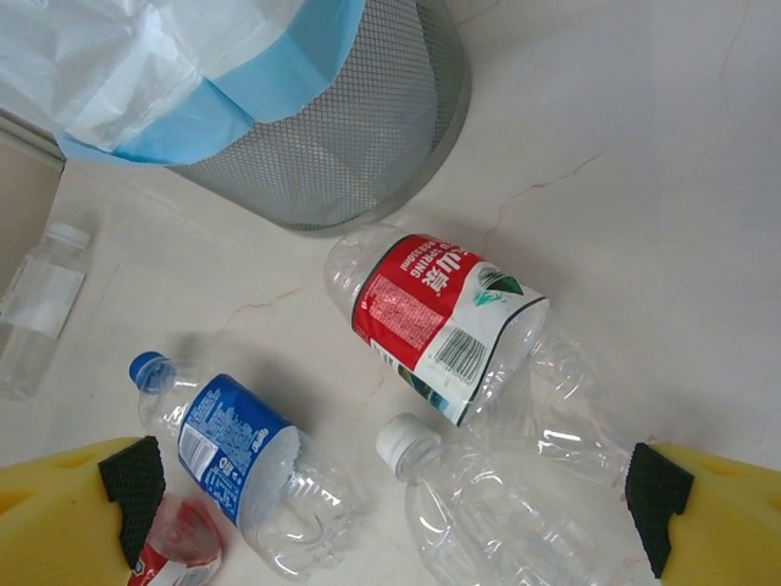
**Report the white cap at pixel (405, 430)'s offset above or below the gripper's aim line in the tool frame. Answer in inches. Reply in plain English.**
The gripper's vertical error to the white cap at pixel (405, 430), expressed in its own frame, is 4.4 in down.

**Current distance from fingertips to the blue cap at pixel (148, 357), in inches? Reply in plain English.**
Straight-line range from the fingertips to the blue cap at pixel (148, 357): 13.7 in.

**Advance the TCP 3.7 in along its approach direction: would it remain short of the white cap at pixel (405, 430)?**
Yep

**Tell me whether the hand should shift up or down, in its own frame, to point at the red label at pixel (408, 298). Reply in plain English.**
In the gripper's own frame, the vertical direction toward the red label at pixel (408, 298) is down.

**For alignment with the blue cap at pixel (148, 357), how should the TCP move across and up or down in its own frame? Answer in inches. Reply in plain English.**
The alignment correction needed for the blue cap at pixel (148, 357) in the gripper's own frame is 7.7 in left and 5.7 in down.

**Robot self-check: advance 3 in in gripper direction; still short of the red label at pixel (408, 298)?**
Yep

